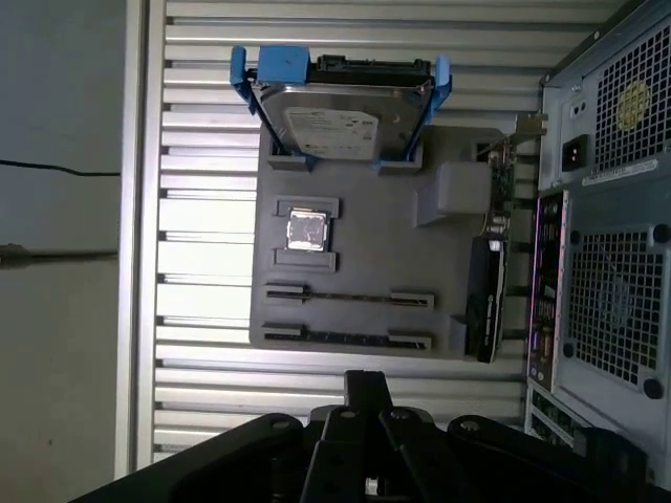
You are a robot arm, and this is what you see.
The processor chip at (306, 225) has a width of three centimetres.
In terms of distance to the camera, between the processor chip at (306, 225) and the blue-framed hard drive at (339, 109) the larger belongs to the processor chip.
